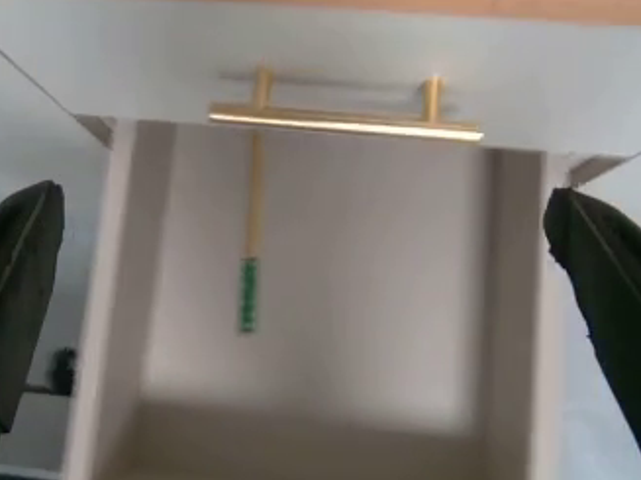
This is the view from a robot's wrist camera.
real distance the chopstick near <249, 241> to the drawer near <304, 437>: 0.187 m
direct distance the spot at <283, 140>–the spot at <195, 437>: 0.291 m
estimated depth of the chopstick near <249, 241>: 0.602 m
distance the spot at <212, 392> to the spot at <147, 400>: 0.061 m
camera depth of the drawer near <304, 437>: 0.593 m
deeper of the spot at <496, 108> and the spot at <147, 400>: the spot at <147, 400>
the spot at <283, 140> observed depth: 0.609 m
